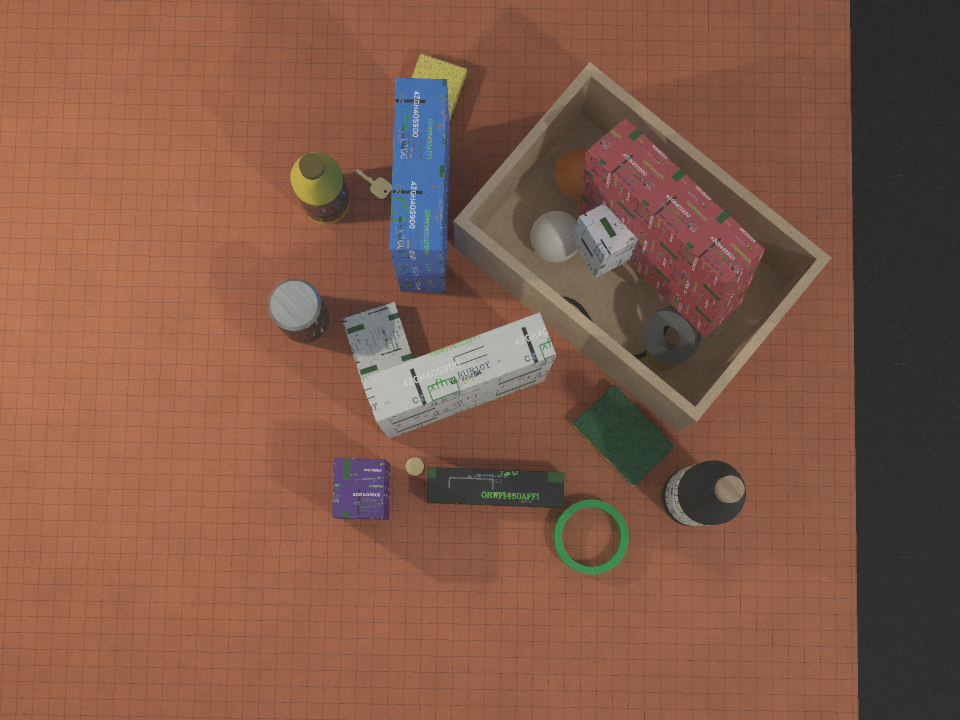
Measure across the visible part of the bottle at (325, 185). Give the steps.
True size: about 5.9 cm
Edge pixels: (299, 198), (342, 177)
Size in pixels = sqrt((342 - 299)^2 + (198 - 177)^2) = 48 px
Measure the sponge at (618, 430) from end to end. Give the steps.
True size: about 11.4 cm
Edge pixels: (592, 404), (654, 467)
Size in pixels = sqrt((654 - 592)^2 + (467 - 404)^2) = 88 px
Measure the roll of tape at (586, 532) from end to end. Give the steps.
True size: about 9.4 cm
Edge pixels: (565, 511), (617, 563)
Size in pixels = sqrt((617 - 565)^2 + (563 - 511)^2) = 74 px
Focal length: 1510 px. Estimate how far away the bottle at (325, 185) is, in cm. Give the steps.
Distance from the camera = focal length * true size / size in pixels = 1510 * 5.9 / 48 = 185.6 cm
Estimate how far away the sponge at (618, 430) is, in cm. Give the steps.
Distance from the camera = focal length * true size / size in pixels = 1510 * 11.4 / 88 = 195.6 cm
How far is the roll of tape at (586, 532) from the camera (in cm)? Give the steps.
Distance from the camera = focal length * true size / size in pixels = 1510 * 9.4 / 74 = 191.8 cm
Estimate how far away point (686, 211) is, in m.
1.73
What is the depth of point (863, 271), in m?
2.70
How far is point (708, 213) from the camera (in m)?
1.73
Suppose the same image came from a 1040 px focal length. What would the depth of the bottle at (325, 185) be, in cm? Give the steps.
Distance from the camera = focal length * true size / size in pixels = 1040 * 5.9 / 48 = 127.8 cm
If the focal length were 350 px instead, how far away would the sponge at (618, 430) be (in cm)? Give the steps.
Distance from the camera = focal length * true size / size in pixels = 350 * 11.4 / 88 = 45.3 cm
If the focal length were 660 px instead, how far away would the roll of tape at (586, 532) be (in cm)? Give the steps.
Distance from the camera = focal length * true size / size in pixels = 660 * 9.4 / 74 = 83.8 cm
